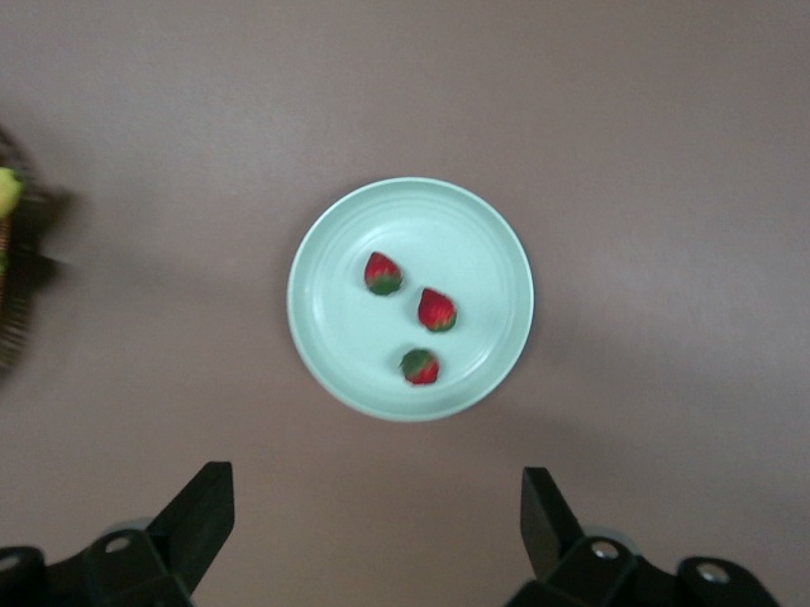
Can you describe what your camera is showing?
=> Looking down past two black gripper fingers, I see a light turquoise plate with three strawberries on a brownish-grey surface, and part of a dark woven item with something yellow in it at the left edge.
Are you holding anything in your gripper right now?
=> No, the gripper is open and empty.
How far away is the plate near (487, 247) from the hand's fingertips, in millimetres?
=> 278
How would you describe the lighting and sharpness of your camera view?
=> Dim, slightly soft and grainy.
